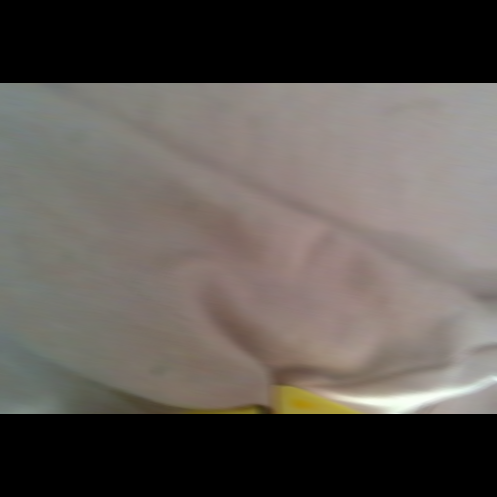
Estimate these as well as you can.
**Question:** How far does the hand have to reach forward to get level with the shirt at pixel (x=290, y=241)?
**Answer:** 3.3 cm.

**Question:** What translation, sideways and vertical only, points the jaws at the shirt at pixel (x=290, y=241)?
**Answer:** Move 0.6 cm right and 3.5 cm up.

